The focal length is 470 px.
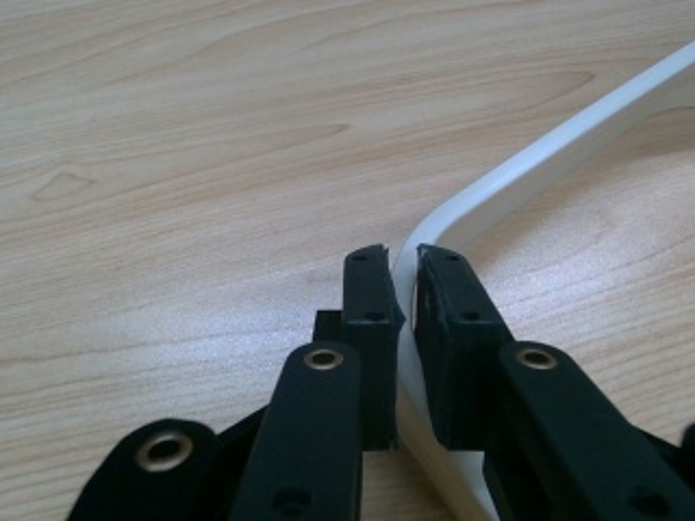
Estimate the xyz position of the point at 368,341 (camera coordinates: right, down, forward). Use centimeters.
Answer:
(0.3, 1.4, 7.9)

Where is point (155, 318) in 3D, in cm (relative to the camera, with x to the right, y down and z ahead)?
(-5.7, 1.7, 14.1)

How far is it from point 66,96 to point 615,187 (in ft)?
0.68

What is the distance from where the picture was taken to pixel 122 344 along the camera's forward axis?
0.451 feet

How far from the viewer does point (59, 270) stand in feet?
0.49

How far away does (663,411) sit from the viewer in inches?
4.76

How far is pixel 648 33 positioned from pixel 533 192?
103 millimetres

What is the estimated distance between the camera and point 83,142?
176 millimetres

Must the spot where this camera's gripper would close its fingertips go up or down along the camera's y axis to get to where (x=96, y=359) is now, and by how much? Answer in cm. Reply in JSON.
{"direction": "down", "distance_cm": 2.1}

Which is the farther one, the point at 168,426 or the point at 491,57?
the point at 491,57

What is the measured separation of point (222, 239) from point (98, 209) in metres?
0.05

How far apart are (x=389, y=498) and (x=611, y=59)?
0.595 feet

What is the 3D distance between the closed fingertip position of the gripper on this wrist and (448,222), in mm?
25

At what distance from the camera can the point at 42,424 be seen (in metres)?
0.13

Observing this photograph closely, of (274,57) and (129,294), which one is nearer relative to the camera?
(129,294)

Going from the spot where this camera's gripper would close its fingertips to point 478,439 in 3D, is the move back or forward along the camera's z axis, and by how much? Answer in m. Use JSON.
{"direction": "back", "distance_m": 0.033}

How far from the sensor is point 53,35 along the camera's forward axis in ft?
0.68

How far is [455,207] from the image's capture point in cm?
12.5

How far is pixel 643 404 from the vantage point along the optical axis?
4.80 inches

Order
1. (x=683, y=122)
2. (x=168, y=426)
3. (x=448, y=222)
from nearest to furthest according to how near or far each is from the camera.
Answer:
(x=168, y=426) → (x=448, y=222) → (x=683, y=122)

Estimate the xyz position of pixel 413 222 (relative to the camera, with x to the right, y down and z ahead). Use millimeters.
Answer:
(21, -12, 152)

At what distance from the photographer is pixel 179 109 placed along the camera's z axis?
18.1 centimetres

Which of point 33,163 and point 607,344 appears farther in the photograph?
point 33,163

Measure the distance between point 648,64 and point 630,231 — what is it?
0.265 ft

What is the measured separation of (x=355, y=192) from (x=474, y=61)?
78 millimetres

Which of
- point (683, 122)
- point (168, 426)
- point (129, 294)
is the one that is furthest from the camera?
point (683, 122)

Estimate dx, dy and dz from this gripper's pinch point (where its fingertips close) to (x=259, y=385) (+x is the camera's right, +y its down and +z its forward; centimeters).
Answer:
(-3.6, 2.7, 1.6)
